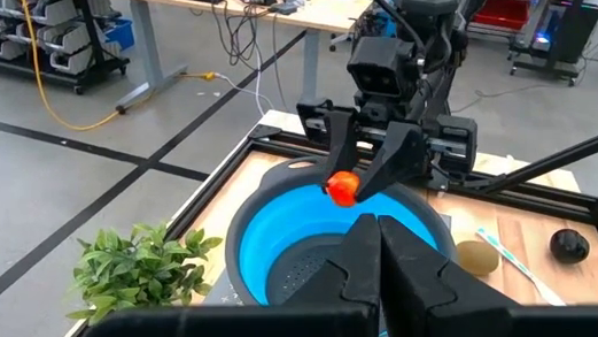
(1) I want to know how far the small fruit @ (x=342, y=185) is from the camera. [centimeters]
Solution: Around 31.4 cm
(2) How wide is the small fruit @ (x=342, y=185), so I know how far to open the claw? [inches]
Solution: Around 1.0 in
